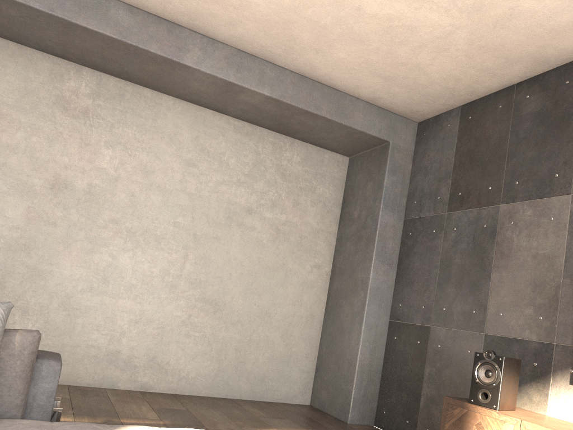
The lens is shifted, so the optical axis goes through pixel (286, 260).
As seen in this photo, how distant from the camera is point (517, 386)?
3.19 meters

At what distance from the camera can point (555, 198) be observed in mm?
3473

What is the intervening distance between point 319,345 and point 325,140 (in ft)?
7.14

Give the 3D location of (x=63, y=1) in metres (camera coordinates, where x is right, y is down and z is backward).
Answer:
(-1.63, -1.89, -3.61)

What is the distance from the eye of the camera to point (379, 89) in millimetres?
4501

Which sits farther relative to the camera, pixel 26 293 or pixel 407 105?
pixel 407 105

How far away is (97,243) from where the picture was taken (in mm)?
4377

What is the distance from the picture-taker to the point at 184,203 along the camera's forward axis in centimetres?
472

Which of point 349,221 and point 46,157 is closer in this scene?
point 46,157

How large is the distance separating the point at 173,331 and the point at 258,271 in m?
1.04

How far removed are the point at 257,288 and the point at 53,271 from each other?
188cm

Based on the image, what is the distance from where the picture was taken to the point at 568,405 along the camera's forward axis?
311 centimetres

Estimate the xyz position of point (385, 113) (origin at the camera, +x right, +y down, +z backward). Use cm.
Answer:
(97, -145, -487)

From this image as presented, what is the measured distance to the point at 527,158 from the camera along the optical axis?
12.3ft

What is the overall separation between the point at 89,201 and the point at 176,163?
866mm

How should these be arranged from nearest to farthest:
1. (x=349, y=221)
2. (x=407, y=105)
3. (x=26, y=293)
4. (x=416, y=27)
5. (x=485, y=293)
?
(x=416, y=27) → (x=485, y=293) → (x=26, y=293) → (x=407, y=105) → (x=349, y=221)

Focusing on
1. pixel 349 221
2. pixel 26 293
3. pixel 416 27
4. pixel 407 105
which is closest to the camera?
pixel 416 27

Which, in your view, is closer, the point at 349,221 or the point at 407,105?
the point at 407,105

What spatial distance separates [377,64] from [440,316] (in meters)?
2.17

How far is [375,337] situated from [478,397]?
168 cm

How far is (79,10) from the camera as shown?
3.66m

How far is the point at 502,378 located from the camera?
305cm

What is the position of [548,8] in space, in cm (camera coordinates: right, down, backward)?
(164, -157, -308)
